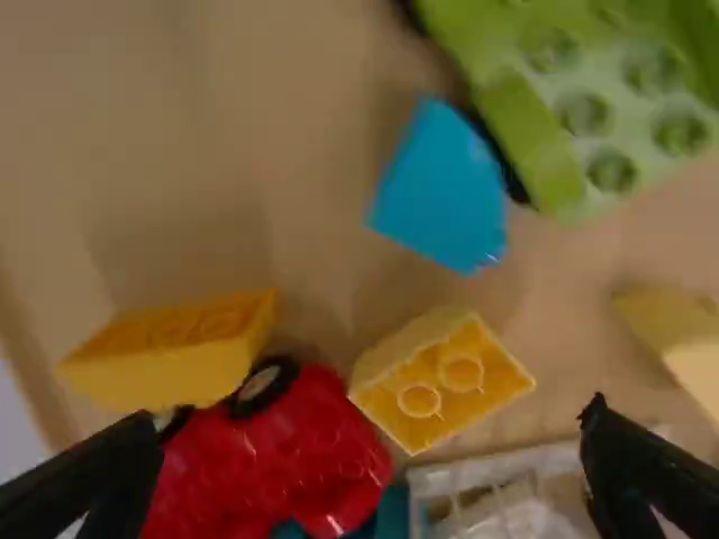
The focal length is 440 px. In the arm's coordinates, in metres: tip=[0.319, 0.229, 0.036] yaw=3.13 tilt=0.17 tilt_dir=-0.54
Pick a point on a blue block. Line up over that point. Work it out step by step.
Blue block: pixel (438, 204)
Going straight down, the gripper lands at: (393, 323)
Gap right in the picture ≈ 0.011 m
Gap up in the picture ≈ 0.045 m
Picture right, in the arm's axes = (cos(yaw), sin(yaw)) = (cos(3.13), sin(3.13)) = (-1.000, 0.012)
Picture up, in the arm's axes = (-sin(yaw), cos(yaw)) = (-0.012, -1.000)
Move = gap right × picture right + gap up × picture up = 0.011 × (-1.000, 0.012) + 0.045 × (-0.012, -1.000) = (-0.012, -0.045) m
New position = tip + move = (0.319, 0.229) + (-0.012, -0.045) = (0.307, 0.184) m
Length of the move = √((-0.012)² + (-0.045)²) = 0.047 m
Lined up before the move (within 0.02 m)? 0.047 ≥ 0.02, so no
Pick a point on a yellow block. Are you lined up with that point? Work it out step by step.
Yellow block: pixel (155, 359)
Going straight down, the gripper lands at: (393, 323)
Gap right in the picture ≈ -0.067 m
Gap up in the picture ≈ -0.002 m
Picture right, in the arm's axes = (cos(yaw), sin(yaw)) = (cos(3.13), sin(3.13)) = (-1.000, 0.012)
Picture up, in the arm's axes = (-sin(yaw), cos(yaw)) = (-0.012, -1.000)
Move = gap right × picture right + gap up × picture up = -0.067 × (-1.000, 0.012) + (-0.002) × (-0.012, -1.000) = (0.067, 0.001) m
New position = tip + move = (0.319, 0.229) + (0.067, 0.001) = (0.386, 0.230) m
Length of the move = √(0.067² + 0.001²) = 0.067 m
Lined up (within 0.02 m)? 0.067 ≥ 0.02, so no
